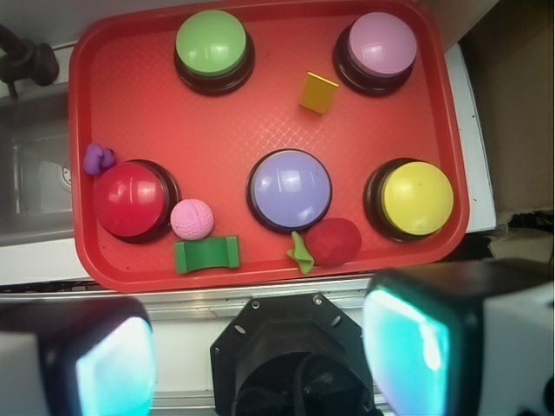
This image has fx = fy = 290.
Going by the picture, should the yellow button at x=417, y=198 be shifted right or left to make it less off-centre?
Left
Turn the image a quarter turn anticlockwise: which of the blue button at x=289, y=188 or the yellow wedge block at x=318, y=92 is then nearer the right-hand edge?
The blue button
If this photo were printed on clear film and viewed from the back, would the pink button at x=382, y=42 be on the right or left of the red button at x=130, y=199?
Left
For a person standing opposite the camera and facing it, which side of the red strawberry toy is the pink ball on from their point of view, left or right?
Right
Setting something down next to the red strawberry toy but not between the red strawberry toy and the green notched block at x=206, y=254, which side of the red strawberry toy should it go, left or right?
Right
